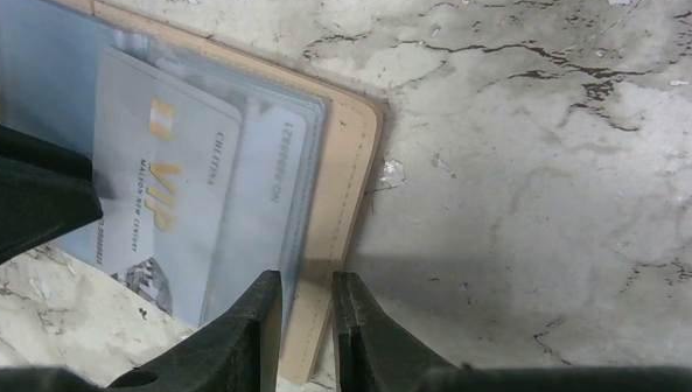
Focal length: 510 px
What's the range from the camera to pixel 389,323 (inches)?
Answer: Somewhere near 4.0 in.
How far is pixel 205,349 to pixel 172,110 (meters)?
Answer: ~0.094 m
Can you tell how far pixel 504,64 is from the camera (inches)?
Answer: I'd say 4.6 in.
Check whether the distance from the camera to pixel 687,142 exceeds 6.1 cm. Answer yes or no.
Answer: yes
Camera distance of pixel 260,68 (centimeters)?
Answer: It's about 14.3 cm away.
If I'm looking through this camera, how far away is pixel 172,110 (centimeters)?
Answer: 15.7 cm.
